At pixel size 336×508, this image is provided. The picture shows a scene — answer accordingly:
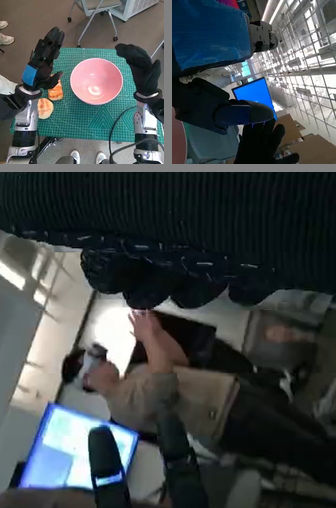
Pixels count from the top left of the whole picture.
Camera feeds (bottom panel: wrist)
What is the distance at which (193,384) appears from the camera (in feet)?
4.520

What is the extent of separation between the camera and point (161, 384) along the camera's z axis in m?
1.363

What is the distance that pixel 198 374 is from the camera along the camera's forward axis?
1.389 metres

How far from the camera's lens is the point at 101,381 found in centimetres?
150.2

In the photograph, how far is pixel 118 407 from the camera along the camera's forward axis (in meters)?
1.439

